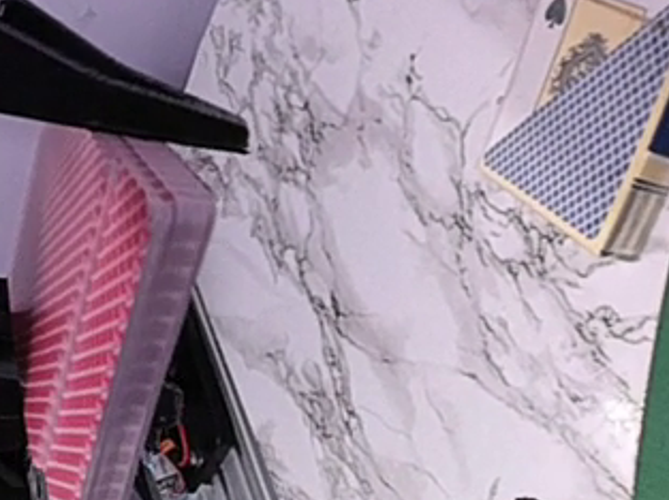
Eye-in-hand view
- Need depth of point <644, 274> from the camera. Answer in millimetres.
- Somewhere near 216 millimetres.
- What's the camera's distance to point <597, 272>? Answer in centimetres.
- That's 23.2 centimetres.
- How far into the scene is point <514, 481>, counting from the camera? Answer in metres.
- Maybe 0.251 metres.
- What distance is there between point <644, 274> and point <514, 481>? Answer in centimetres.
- They're about 8.7 centimetres apart.
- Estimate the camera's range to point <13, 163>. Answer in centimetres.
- Depth: 60.6 centimetres.
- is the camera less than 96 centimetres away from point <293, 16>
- yes
